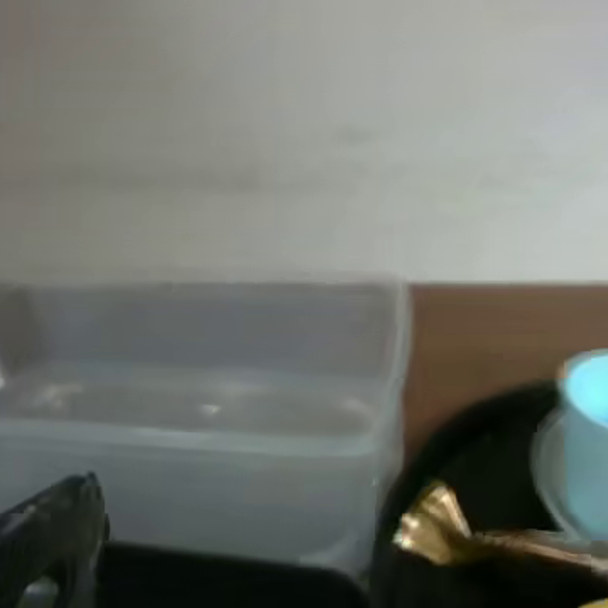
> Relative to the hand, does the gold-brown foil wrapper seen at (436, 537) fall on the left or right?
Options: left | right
right
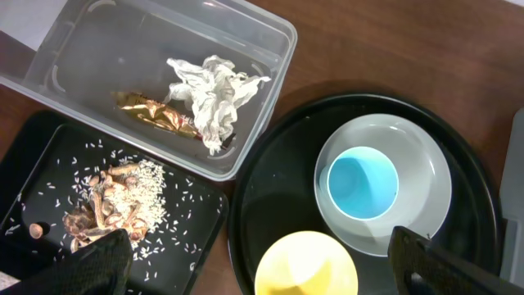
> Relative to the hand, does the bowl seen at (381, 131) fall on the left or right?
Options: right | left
right
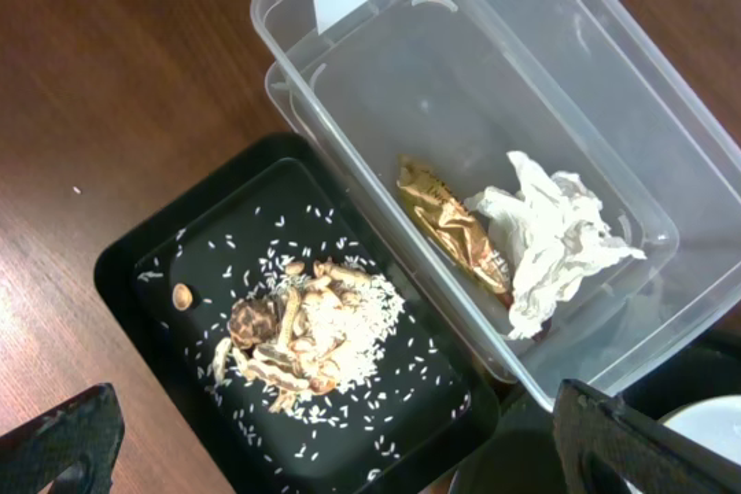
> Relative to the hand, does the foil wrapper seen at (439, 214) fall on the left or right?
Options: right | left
right
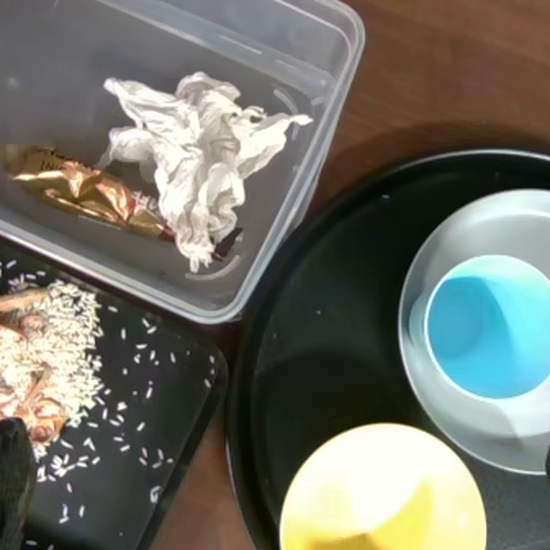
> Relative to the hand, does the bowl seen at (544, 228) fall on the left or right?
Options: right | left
right
